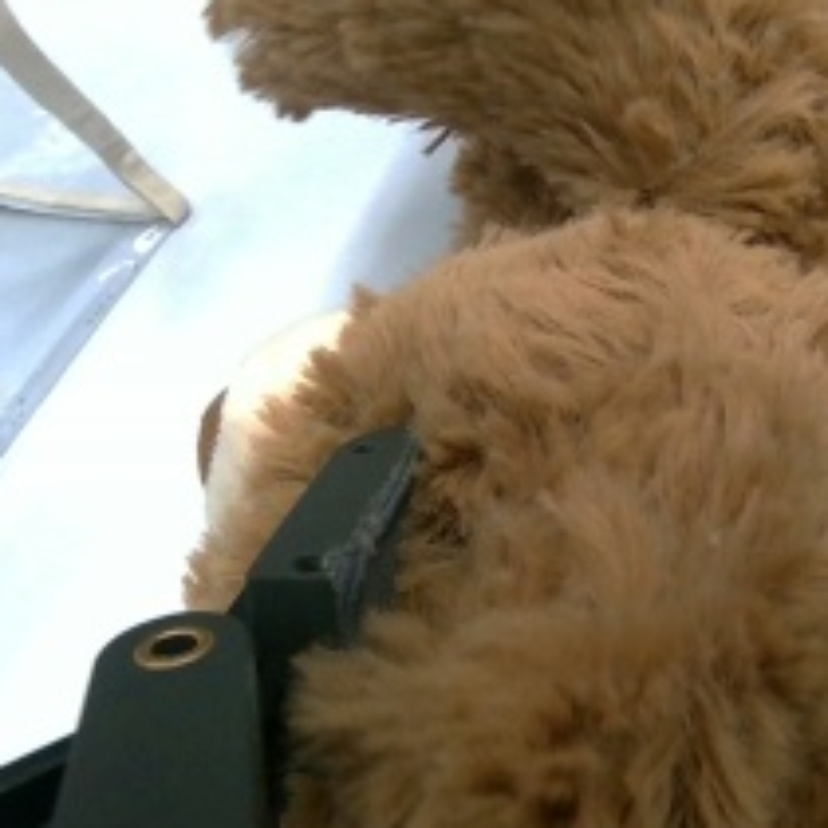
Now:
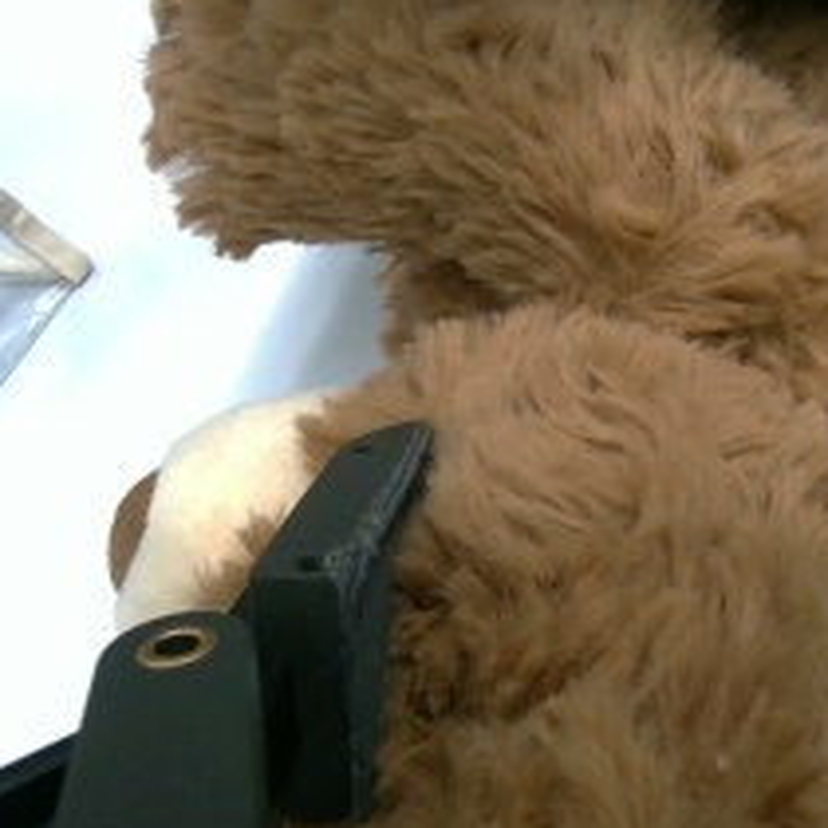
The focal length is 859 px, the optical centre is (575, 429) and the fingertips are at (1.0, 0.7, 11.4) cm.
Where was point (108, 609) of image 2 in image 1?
[197, 498]
